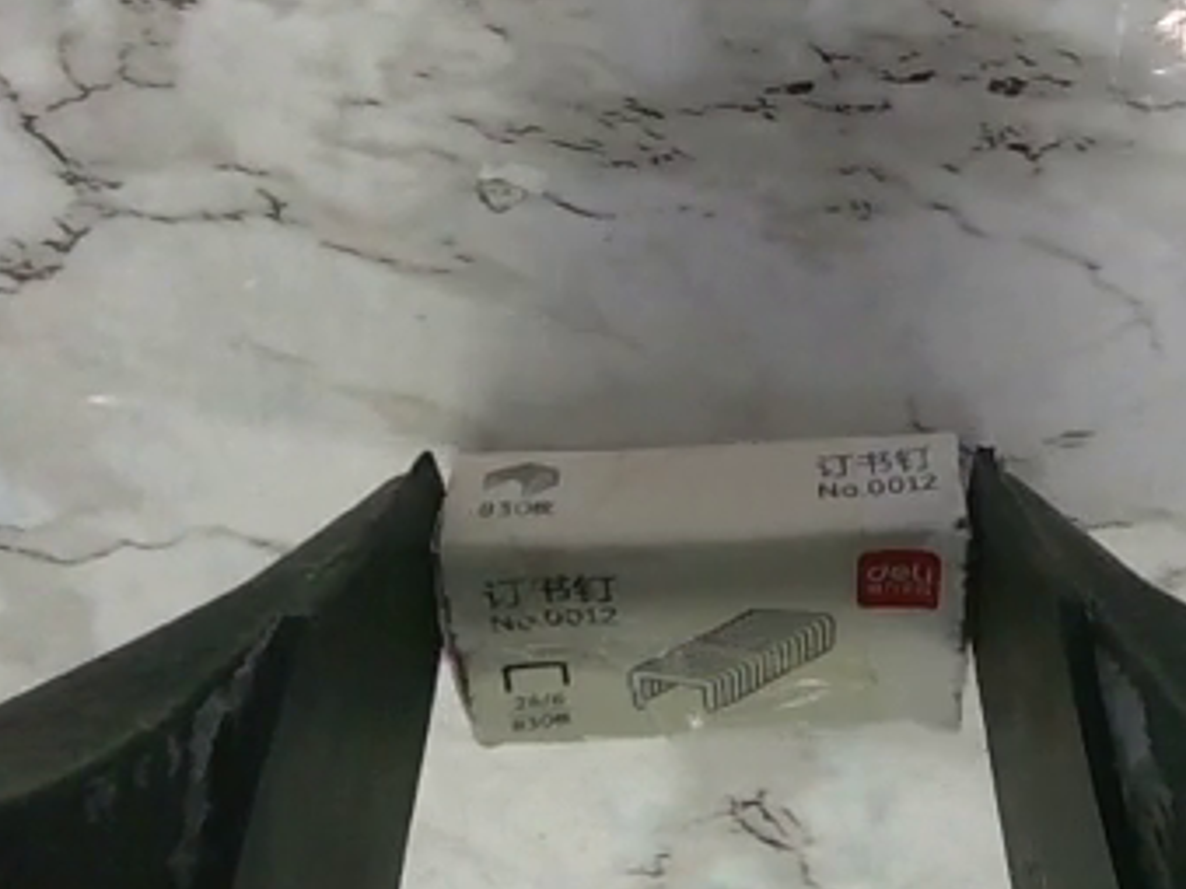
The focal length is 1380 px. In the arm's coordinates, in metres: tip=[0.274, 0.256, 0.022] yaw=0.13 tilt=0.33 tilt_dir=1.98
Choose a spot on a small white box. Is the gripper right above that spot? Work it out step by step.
Small white box: pixel (631, 593)
Spot straight below the gripper: (705, 504)
Offset right in the image ≈ -0.005 m
Offset up in the image ≈ -0.001 m
Image right, in the arm's axes = (cos(yaw), sin(yaw)) = (cos(0.13), sin(0.13)) = (0.992, 0.130)
Image up, in the arm's axes = (-sin(yaw), cos(yaw)) = (-0.130, 0.992)
Move = offset right · image right + offset up · image up = -0.005 · (0.992, 0.130) + (-0.001) · (-0.130, 0.992) = (-0.005, -0.002) m
New position = tip + move = (0.274, 0.256) + (-0.005, -0.002) = (0.269, 0.254) m
Length of the move = √((-0.005)² + (-0.002)²) = 0.005 m
Lined up (within 0.02 m)? 0.005 < 0.02, so yes
